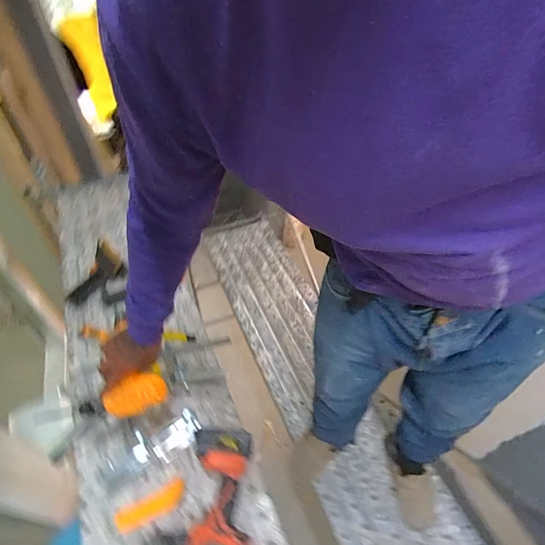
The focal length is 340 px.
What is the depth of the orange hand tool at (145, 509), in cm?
71.6
